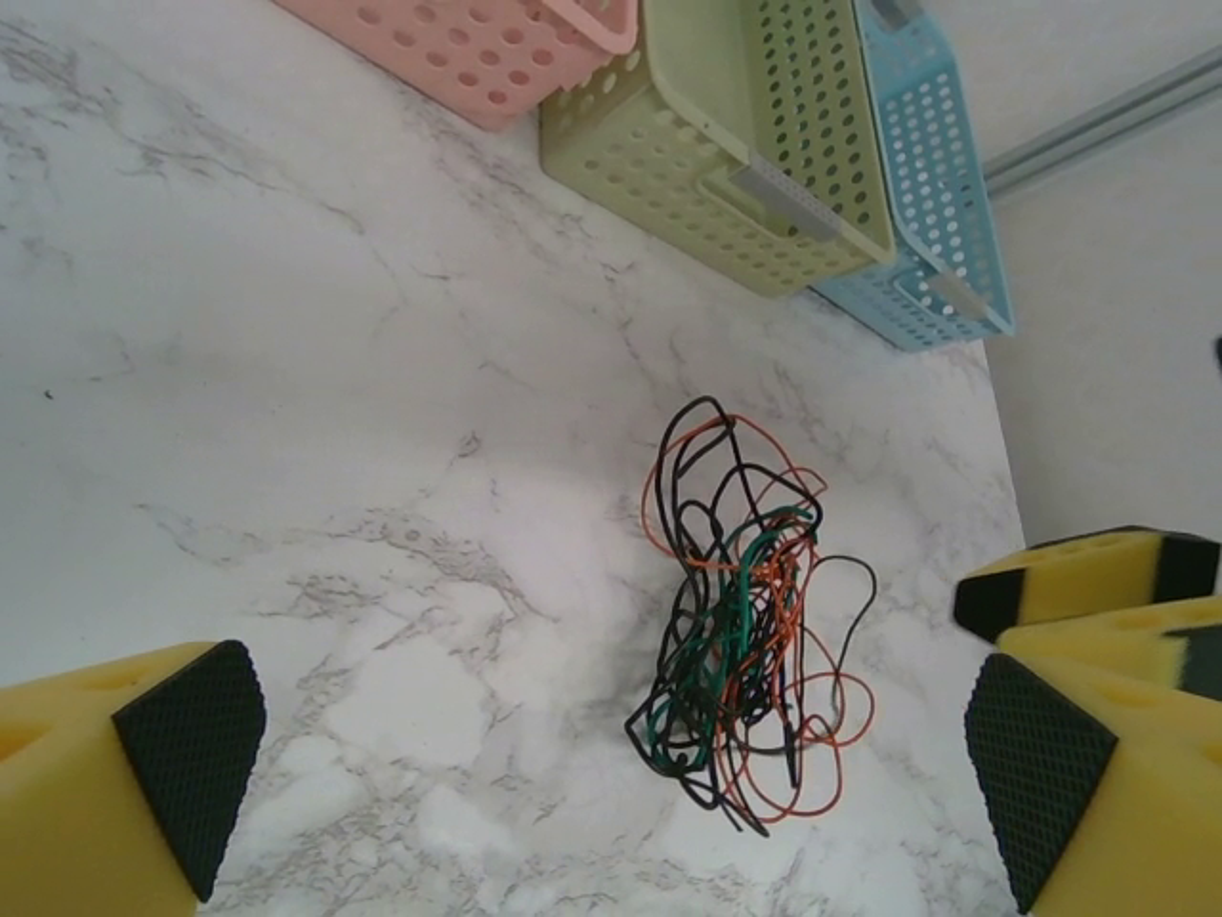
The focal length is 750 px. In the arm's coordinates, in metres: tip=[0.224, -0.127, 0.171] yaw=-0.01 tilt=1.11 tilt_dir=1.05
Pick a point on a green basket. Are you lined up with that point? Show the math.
Green basket: pixel (728, 138)
Going straight down, the gripper lands at: (202, 716)
Offset right in the image: about 0.140 m
Offset up in the image: about 0.244 m
Image right, in the arm's axes = (cos(yaw), sin(yaw)) = (cos(-0.01), sin(-0.01)) = (1.000, -0.010)
Image up, in the arm's axes = (-sin(yaw), cos(yaw)) = (0.010, 1.000)
Move = offset right * image right + offset up * image up = 0.140 * (1.000, -0.010) + 0.244 * (0.010, 1.000) = (0.142, 0.243) m
New position = tip + move = (0.224, -0.127) + (0.142, 0.243) = (0.366, 0.116) m
Distance to move = sqrt(0.142^2 + 0.243^2) = 0.281 m
Lined up (within 0.02 m)? 0.281 >= 0.02, so no
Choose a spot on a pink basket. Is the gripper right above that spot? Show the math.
Pink basket: pixel (489, 58)
Going straight down, the gripper lands at: (202, 716)
Offset right in the image: about 0.042 m
Offset up in the image: about 0.248 m
Image right, in the arm's axes = (cos(yaw), sin(yaw)) = (cos(-0.01), sin(-0.01)) = (1.000, -0.010)
Image up, in the arm's axes = (-sin(yaw), cos(yaw)) = (0.010, 1.000)
Move = offset right * image right + offset up * image up = 0.042 * (1.000, -0.010) + 0.248 * (0.010, 1.000) = (0.044, 0.248) m
New position = tip + move = (0.224, -0.127) + (0.044, 0.248) = (0.268, 0.121) m
Distance to move = sqrt(0.044^2 + 0.248^2) = 0.252 m
Lined up (within 0.02 m)? 0.252 >= 0.02, so no
